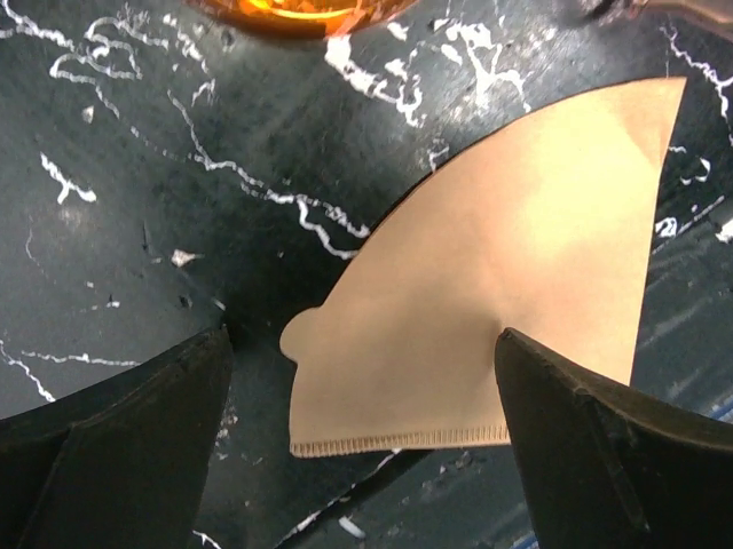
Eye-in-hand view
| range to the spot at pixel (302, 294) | 14.7 centimeters. |
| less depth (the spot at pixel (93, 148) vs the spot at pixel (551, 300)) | The spot at pixel (93, 148). |
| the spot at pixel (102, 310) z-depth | 14.5 centimeters. |
